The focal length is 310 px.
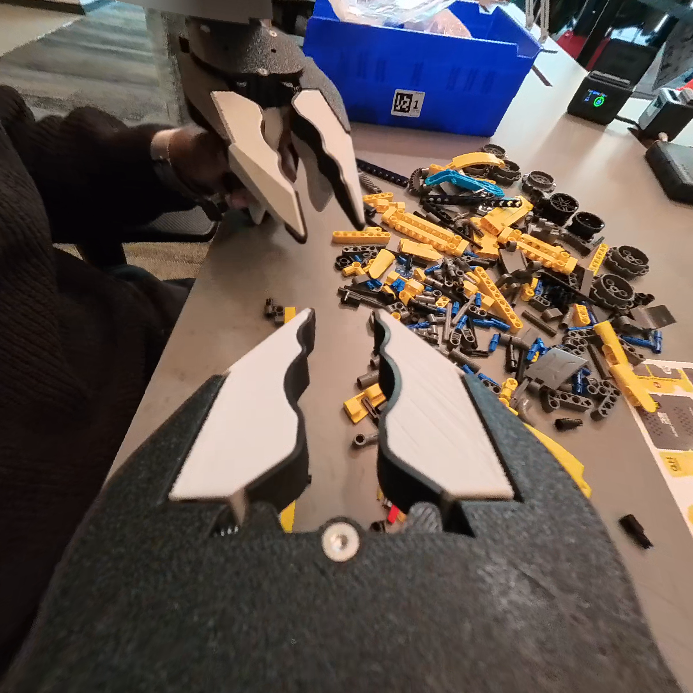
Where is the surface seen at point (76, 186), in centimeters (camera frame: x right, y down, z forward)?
(-24.7, -14.6, 28.8)

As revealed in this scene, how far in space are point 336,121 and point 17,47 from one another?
11.948ft

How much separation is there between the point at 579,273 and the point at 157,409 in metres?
0.37

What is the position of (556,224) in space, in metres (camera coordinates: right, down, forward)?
(0.234, -0.136, 0.346)

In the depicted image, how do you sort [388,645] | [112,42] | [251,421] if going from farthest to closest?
[112,42]
[251,421]
[388,645]

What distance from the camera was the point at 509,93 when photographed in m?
0.41

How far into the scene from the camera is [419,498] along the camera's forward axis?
2.73 inches

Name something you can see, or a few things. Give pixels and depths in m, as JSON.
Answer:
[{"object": "blue bin", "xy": [420, 71], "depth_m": 0.389}, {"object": "instruction sheet", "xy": [683, 415], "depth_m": 0.229}]

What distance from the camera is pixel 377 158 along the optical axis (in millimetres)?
396

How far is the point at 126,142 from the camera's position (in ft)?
0.90

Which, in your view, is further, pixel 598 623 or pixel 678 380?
pixel 678 380

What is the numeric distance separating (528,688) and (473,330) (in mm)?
234

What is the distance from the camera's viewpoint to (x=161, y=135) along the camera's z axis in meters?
0.27

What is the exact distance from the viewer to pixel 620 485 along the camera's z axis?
7.78 inches

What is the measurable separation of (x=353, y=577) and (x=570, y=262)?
1.114 ft

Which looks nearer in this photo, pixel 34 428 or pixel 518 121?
pixel 34 428

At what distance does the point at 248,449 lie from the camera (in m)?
0.07

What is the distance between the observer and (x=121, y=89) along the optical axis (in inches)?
79.16
